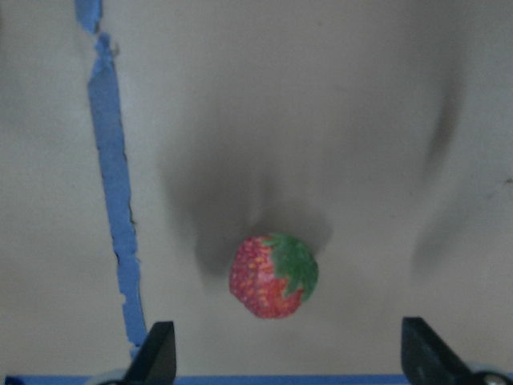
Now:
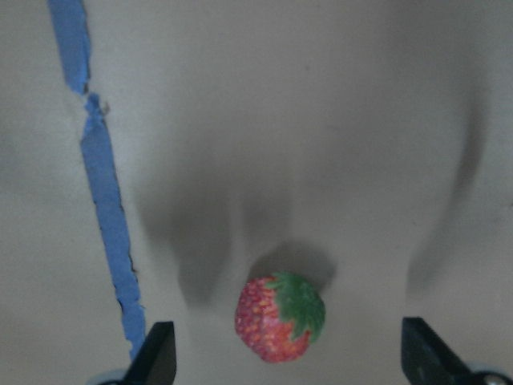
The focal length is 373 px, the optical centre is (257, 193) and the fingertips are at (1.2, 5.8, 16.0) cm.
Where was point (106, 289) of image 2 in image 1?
[103, 240]
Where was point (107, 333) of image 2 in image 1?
[101, 284]
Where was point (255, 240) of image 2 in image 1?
[255, 199]
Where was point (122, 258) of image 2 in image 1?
[121, 209]
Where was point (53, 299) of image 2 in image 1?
[50, 246]
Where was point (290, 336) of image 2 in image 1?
[283, 292]
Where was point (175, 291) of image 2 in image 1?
[173, 246]
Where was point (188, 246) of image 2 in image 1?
[189, 201]
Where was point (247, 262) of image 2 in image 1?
[245, 222]
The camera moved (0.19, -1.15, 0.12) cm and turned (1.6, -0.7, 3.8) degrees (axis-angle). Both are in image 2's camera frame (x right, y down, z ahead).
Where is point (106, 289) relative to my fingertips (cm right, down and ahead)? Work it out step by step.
Same point in image 1: (103, 240)
Lens distortion: small
With the camera's turn undone = (103, 240) rotated by (-1.6, 0.7, -3.8) degrees = (111, 260)
Shift in y = 260 − 289 = -29 px
Pixels from centre = 260 − 193 = 67 px
Depth = (focal length × move down − pixels from centre × move ahead) ÷ shift = (373 × (-1.15) − 67 × 0.12) ÷ (-29) = (-428.95 − 8.04) ÷ (-29) = -436.99 ÷ (-29) = 15.1 cm
Right of the camera = (x − centre x) × depth ÷ focal length = (106 − 257) × 15.1 ÷ 373 = -6.1 cm
Down from the camera = (y − centre y) × depth ÷ focal length = (289 − 193) × 15.1 ÷ 373 = 3.9 cm
Offset = (right, down, depth) − fingertips = (-6.1, 3.9, 15.1) − (1.2, 5.8, 16.0) = (-7.3, -1.9, -0.9) cm
If I closed now, would that point be between the fingertips? no
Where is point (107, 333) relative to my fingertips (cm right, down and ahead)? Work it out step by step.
Same point in image 1: (101, 284)
Lens distortion: small
With the camera's turn undone = (101, 284) rotated by (-1.6, 0.7, -3.8) degrees = (112, 305)
Shift in y = 305 − 333 = -28 px
Pixels from centre = 305 − 193 = 112 px
Depth = (focal length × move down − pixels from centre × move ahead) ÷ shift = (373 × (-1.15) − 112 × 0.12) ÷ (-28) = (-428.95 − 13.44) ÷ (-28) = -442.39 ÷ (-28) = 15.8 cm
Right of the camera = (x − centre x) × depth ÷ focal length = (107 − 257) × 15.8 ÷ 373 = -6.4 cm
Down from the camera = (y − centre y) × depth ÷ focal length = (333 − 193) × 15.8 ÷ 373 = 5.9 cm
Offset = (right, down, depth) − fingertips = (-6.4, 5.9, 15.8) − (1.2, 5.8, 16.0) = (-7.6, 0.1, -0.2) cm
If I closed now, would that point be between the fingertips? no
